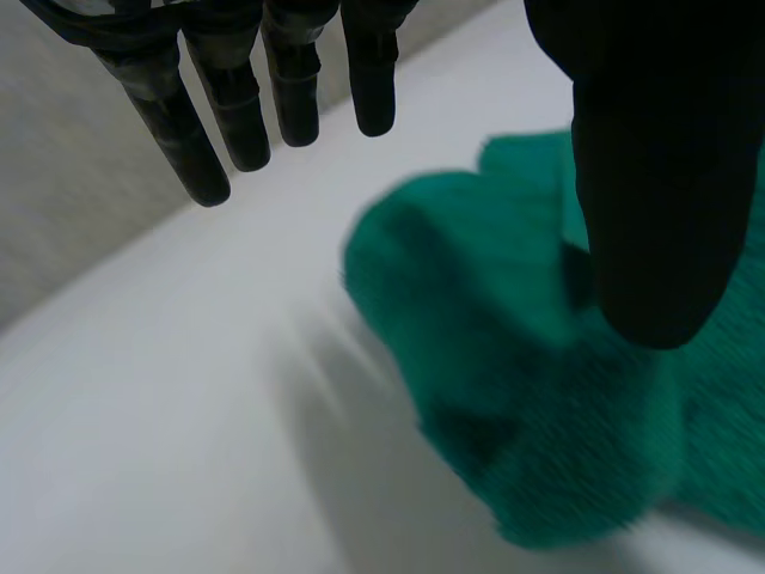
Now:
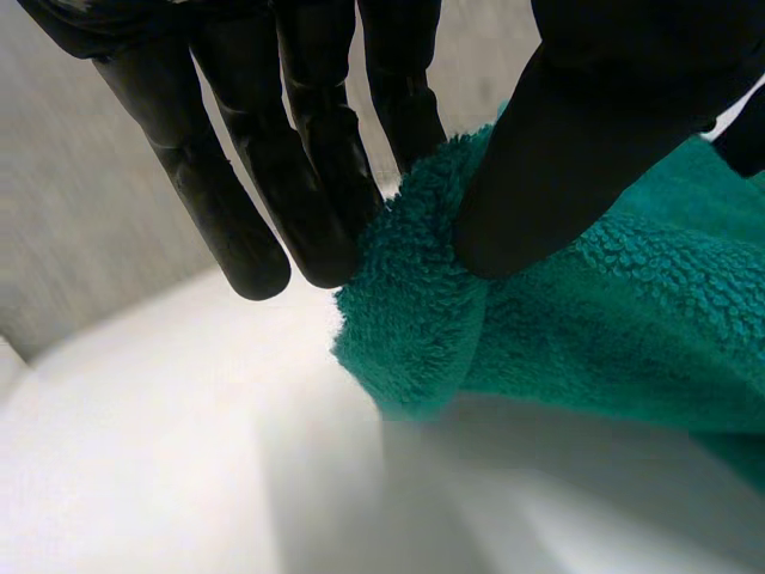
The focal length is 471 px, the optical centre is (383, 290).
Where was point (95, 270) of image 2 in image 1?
[59, 253]
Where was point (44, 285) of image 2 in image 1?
[9, 276]
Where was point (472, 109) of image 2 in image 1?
[428, 26]
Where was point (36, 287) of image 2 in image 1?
[1, 279]
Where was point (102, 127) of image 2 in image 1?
[32, 96]
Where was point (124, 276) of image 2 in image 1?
[92, 255]
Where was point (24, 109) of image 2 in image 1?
out of view
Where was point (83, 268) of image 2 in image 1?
[46, 252]
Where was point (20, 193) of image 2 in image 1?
out of view
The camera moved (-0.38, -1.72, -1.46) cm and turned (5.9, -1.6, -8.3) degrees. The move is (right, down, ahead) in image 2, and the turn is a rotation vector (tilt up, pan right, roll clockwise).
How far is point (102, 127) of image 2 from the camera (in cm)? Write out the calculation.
Same point in image 1: (32, 96)
Lens distortion: small
Without the rotation = (32, 96) rotated by (-5.9, 1.6, 8.3) degrees = (92, 109)
Parallax in y = 109 - 127 = -18 px
Pixels from centre = 109 - 290 = -181 px
Depth = (focal length * move down - pixels from centre * move ahead) / parallax = (471 * (-1.72) - (-181) * (-1.46)) / (-18) = (-810.12 - 264.26) / (-18) = -1074.38 / (-18) = 59.7 cm
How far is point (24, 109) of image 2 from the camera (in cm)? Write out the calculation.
Same point in image 1: out of view, so can't triangulate
Depth by eye ~ 55.7 cm
